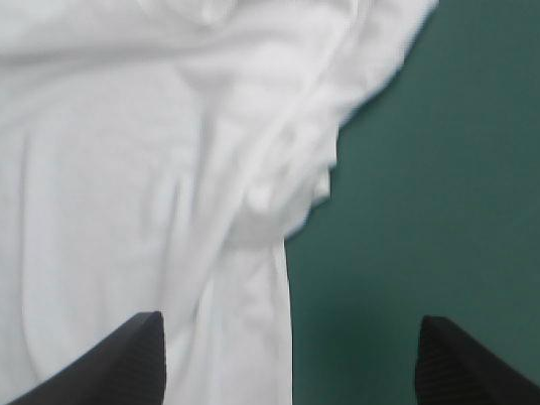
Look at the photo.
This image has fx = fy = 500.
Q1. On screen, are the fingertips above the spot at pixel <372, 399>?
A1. Yes.

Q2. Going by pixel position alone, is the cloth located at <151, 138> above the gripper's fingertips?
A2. Yes.

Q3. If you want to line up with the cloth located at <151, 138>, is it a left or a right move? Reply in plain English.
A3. My answer: left.

